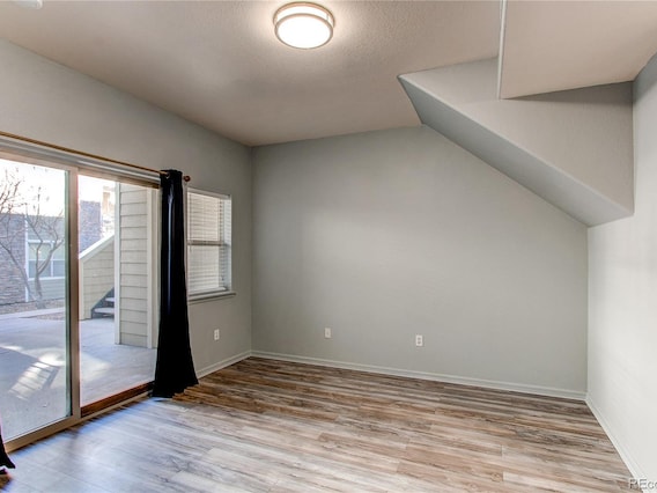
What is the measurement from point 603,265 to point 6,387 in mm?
4353

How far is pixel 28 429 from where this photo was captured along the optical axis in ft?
8.14

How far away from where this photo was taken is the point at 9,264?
2.44m

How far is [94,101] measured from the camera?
280 cm

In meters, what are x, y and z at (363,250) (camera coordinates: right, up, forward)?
(0.40, -0.04, 4.00)

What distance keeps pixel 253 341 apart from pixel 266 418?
179 centimetres

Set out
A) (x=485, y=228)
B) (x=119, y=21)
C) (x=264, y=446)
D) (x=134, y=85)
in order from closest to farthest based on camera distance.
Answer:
(x=119, y=21) < (x=264, y=446) < (x=134, y=85) < (x=485, y=228)

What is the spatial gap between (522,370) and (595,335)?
72cm

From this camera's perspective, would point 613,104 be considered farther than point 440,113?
No

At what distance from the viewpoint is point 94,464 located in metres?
2.25

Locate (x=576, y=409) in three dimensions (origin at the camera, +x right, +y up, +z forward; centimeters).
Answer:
(208, -136, 297)

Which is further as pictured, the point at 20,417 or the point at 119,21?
the point at 20,417

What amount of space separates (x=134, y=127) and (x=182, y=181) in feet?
2.00

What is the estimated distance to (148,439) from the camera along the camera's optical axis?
254 centimetres

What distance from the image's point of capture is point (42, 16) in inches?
80.7

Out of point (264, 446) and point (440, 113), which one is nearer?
point (264, 446)

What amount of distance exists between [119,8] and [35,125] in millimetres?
1090

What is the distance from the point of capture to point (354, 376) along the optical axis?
380 cm

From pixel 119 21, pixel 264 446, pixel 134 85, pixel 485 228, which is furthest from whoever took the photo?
pixel 485 228

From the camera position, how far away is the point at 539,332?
3.30 meters

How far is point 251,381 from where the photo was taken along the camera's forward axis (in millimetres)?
3656

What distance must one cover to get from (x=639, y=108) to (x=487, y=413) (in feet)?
7.81

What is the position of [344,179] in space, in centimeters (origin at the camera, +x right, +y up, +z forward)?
(18, 76, 410)
